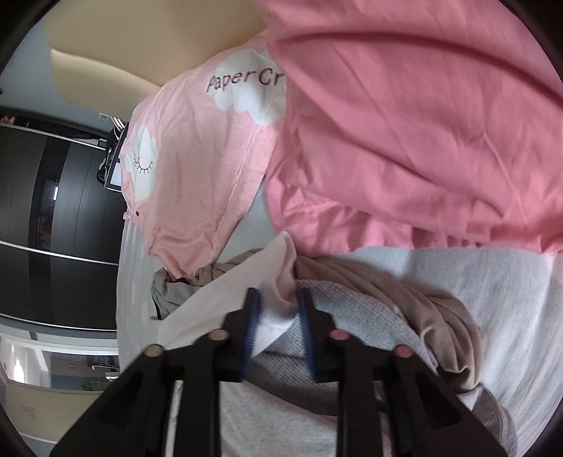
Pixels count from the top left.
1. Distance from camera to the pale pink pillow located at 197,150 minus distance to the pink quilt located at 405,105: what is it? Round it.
The gap is 17 centimeters.
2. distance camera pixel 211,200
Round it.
Somewhere near 25 centimeters.
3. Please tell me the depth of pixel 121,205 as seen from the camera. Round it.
That's 138 centimeters.
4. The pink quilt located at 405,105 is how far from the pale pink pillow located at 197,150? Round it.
I get 24 centimeters.
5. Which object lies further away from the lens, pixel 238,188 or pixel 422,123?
It would be pixel 238,188.
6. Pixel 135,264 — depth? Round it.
Close to 52 centimeters.
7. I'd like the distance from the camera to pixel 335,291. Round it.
Maybe 13 centimeters.
